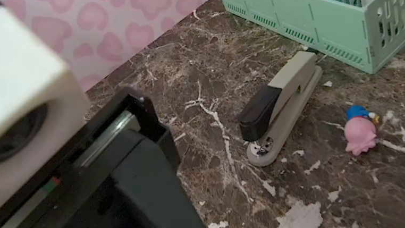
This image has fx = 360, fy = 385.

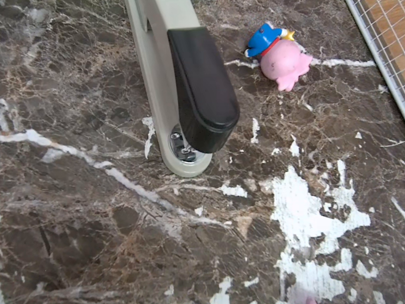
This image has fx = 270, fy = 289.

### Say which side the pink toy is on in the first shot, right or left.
right

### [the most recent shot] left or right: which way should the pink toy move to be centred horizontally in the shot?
left

